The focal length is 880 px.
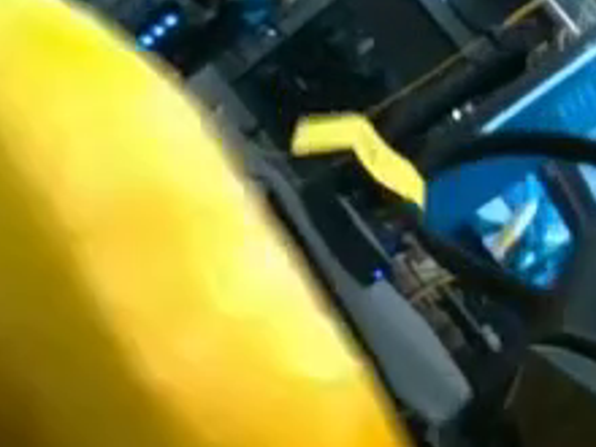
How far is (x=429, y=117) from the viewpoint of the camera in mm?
1273

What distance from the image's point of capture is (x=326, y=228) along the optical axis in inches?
51.84

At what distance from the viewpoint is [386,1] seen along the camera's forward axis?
5.478 m

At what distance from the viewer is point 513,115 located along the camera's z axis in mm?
1192

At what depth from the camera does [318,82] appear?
18.716ft

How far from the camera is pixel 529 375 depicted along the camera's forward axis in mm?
109

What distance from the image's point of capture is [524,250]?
4.541 ft
